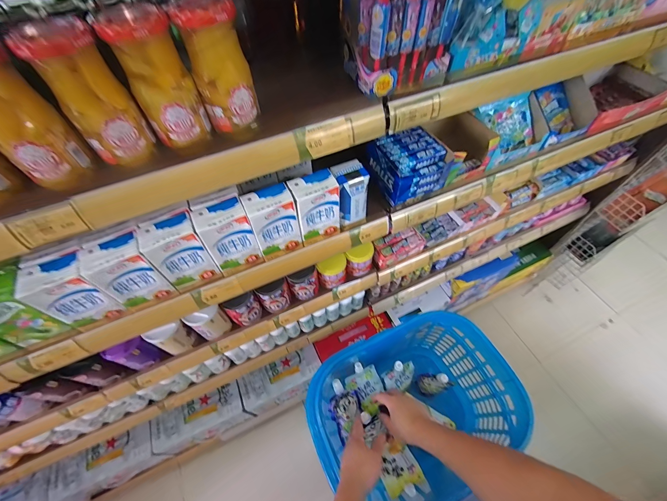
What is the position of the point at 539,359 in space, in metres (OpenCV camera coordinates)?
(0.943, 0.500, 1.338)

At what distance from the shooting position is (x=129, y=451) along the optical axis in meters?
0.87

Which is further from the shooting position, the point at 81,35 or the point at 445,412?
the point at 445,412

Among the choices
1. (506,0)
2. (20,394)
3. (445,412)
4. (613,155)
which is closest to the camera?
(506,0)

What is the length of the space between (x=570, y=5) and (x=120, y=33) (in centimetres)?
54.9

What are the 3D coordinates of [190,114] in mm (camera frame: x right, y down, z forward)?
(-150, -143, 306)

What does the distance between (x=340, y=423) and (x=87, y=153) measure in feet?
2.27

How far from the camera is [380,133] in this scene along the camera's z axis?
1.354ft

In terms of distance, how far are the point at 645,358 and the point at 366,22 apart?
184.3 centimetres

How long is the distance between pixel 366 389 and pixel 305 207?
0.52m

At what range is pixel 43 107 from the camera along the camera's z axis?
26.9cm

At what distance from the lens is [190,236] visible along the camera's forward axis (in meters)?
0.37

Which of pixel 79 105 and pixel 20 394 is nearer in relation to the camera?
pixel 79 105

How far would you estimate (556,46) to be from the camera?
0.45 meters

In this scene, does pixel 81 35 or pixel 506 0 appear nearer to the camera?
pixel 81 35

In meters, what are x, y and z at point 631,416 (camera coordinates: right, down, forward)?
(1.302, 0.725, 1.274)

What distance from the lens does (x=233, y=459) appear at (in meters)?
1.22

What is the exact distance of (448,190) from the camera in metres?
0.54

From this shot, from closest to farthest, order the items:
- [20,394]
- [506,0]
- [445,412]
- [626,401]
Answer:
[506,0]
[20,394]
[445,412]
[626,401]

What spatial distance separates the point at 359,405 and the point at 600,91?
0.94 metres

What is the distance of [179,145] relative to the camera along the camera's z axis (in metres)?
0.33

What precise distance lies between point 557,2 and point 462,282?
76.4 centimetres

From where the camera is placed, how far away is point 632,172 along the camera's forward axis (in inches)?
34.71
